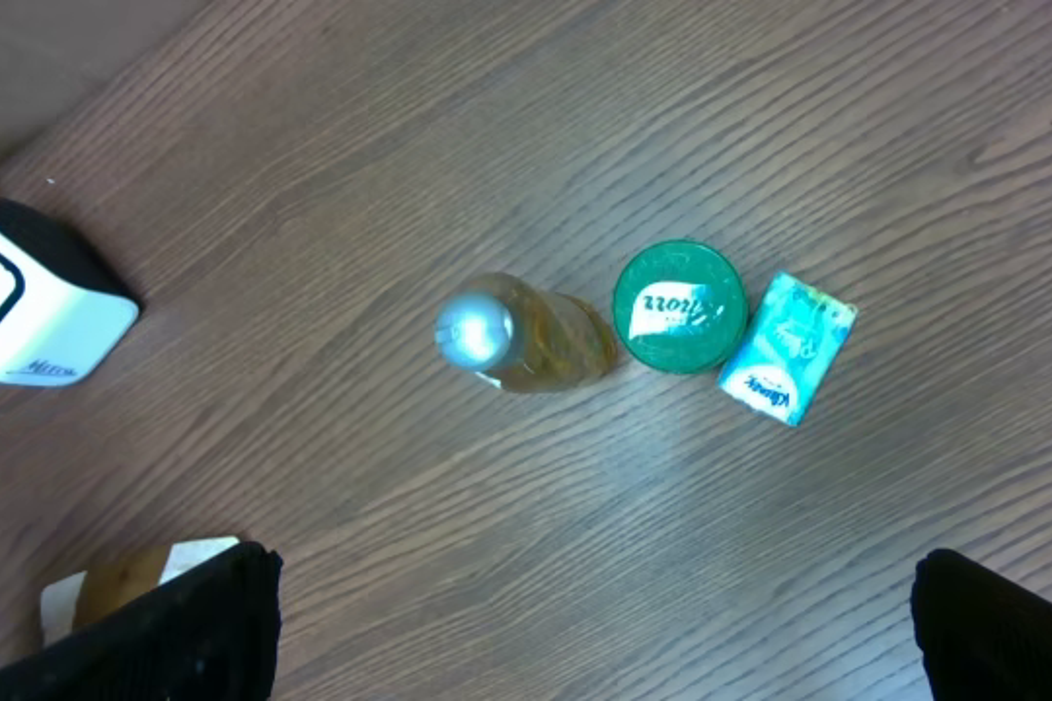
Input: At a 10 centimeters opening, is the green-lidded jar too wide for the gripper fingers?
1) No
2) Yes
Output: 1
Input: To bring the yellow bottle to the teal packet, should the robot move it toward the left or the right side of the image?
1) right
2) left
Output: 1
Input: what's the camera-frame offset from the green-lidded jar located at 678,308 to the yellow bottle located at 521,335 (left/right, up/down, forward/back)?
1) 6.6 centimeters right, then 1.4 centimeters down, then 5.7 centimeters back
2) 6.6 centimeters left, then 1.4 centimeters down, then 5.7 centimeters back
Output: 2
